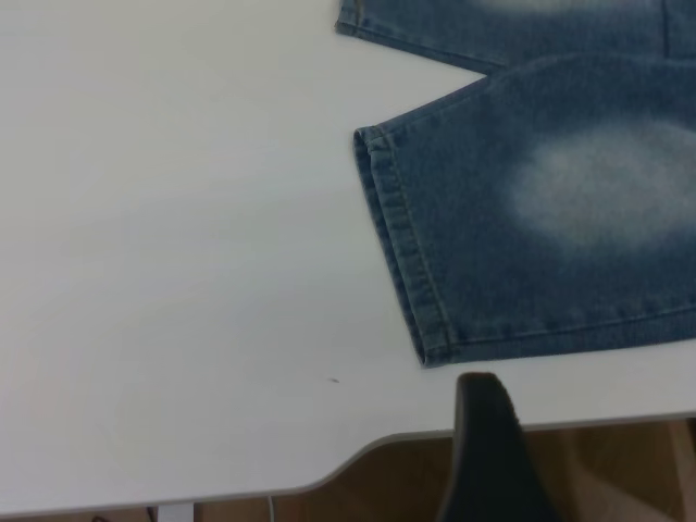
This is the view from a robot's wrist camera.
In the real scene, pixel (322,347) and pixel (290,166) are separated by 135 mm, point to point.
When pixel (252,90) and pixel (174,335) are compared by camera distance, the farther is pixel (252,90).
The camera sees pixel (322,347) at a depth of 417 mm.
